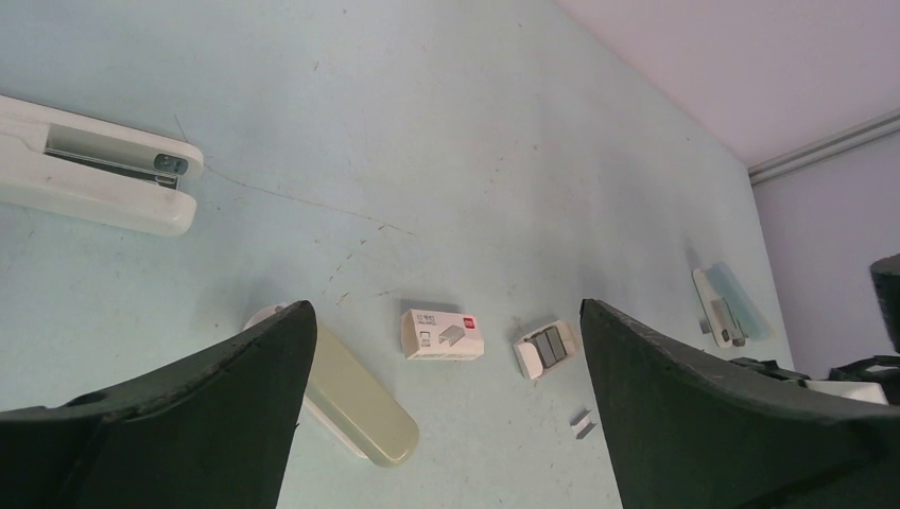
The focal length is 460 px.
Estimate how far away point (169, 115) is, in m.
0.26
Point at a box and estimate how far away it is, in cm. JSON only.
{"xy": [438, 334], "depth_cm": 30.0}
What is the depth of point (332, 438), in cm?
26.1
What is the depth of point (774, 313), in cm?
73.0
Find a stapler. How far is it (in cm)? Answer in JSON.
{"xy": [91, 170], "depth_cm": 20.3}
